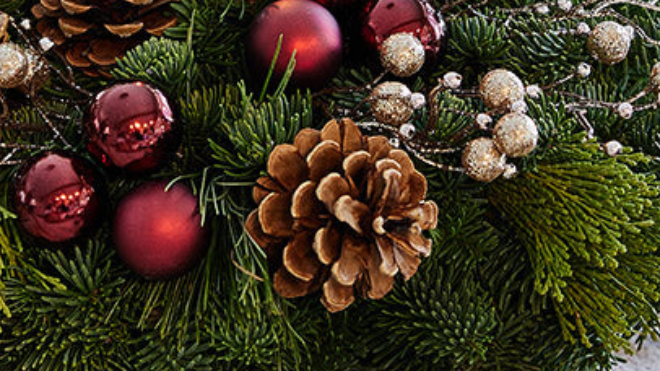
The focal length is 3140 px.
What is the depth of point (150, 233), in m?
1.119
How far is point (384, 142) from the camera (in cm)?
110.3
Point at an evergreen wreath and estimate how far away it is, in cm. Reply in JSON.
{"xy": [186, 127], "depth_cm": 114.8}
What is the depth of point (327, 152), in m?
1.096
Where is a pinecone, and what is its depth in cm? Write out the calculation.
Position in the image: (342, 215)
Opposite edges: (265, 166), (418, 262)
Apparent size = √((418 − 265)² + (262 − 166)²) = 181 px
Actual size ≈ 6.3 cm
Depth = focal length × actual size ÷ apparent size = 3140 × 6.3 ÷ 181 = 109.3 cm
